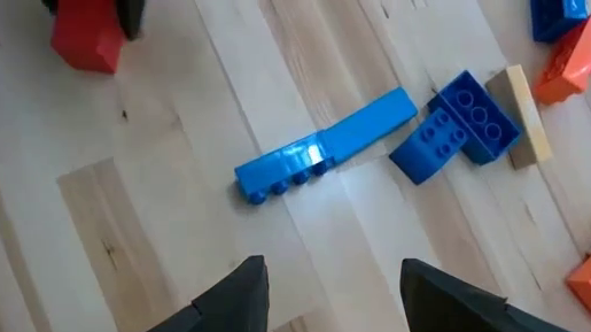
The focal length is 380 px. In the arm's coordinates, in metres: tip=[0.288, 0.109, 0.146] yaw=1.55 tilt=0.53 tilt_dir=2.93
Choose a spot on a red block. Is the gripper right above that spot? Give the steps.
Red block: at (88, 39)
Where the gripper would land: (292, 269)
Gap right in the image ≈ -0.136 m
Gap up in the image ≈ 0.144 m
Image right, in the arm's axes = (cos(yaw), sin(yaw)) = (cos(1.55), sin(1.55)) = (0.021, 1.000)
Image up, in the arm's axes = (-sin(yaw), cos(yaw)) = (-1.000, 0.021)
Move = gap right * image right + gap up * image up = -0.136 * (0.021, 1.000) + 0.144 * (-1.000, 0.021) = (-0.147, -0.133) m
Goal = tip + move = (0.288, 0.109) + (-0.147, -0.133) = (0.141, -0.024) m
Distance to move = sqrt((-0.147)^2 + (-0.133)^2) = 0.198 m
Lined up (within 0.02 m)? 0.198 >= 0.02, so no
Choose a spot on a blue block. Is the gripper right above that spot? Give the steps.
Blue block: at (464, 99)
Where the gripper would land: (292, 269)
Gap right in the image ≈ 0.125 m
Gap up in the image ≈ 0.128 m
Image right, in the arm's axes = (cos(yaw), sin(yaw)) = (cos(1.55), sin(1.55)) = (0.021, 1.000)
Image up, in the arm's axes = (-sin(yaw), cos(yaw)) = (-1.000, 0.021)
Move = gap right * image right + gap up * image up = 0.125 * (0.021, 1.000) + 0.128 * (-1.000, 0.021) = (-0.125, 0.128) m
Goal = tip + move = (0.288, 0.109) + (-0.125, 0.128) = (0.163, 0.237) m
Distance to move = sqrt((-0.125)^2 + 0.128^2) = 0.179 m
Lined up (within 0.02 m)? 0.179 >= 0.02, so no
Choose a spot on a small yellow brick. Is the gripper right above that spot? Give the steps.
Small yellow brick: at (507, 86)
Where the gripper would land: (292, 269)
Gap right in the image ≈ 0.160 m
Gap up in the image ≈ 0.138 m
Image right, in the arm's axes = (cos(yaw), sin(yaw)) = (cos(1.55), sin(1.55)) = (0.021, 1.000)
Image up, in the arm's axes = (-sin(yaw), cos(yaw)) = (-1.000, 0.021)
Move = gap right * image right + gap up * image up = 0.160 * (0.021, 1.000) + 0.138 * (-1.000, 0.021) = (-0.135, 0.163) m
Goal = tip + move = (0.288, 0.109) + (-0.135, 0.163) = (0.153, 0.272) m
Distance to move = sqrt((-0.135)^2 + 0.163^2) = 0.212 m
Lined up (within 0.02 m)? 0.212 >= 0.02, so no
